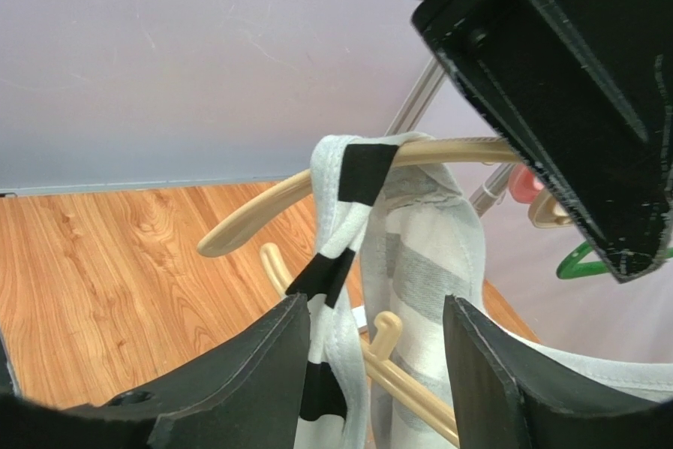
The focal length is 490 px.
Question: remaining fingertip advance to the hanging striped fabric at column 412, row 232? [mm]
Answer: Roughly 34mm

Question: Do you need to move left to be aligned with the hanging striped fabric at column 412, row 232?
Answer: No

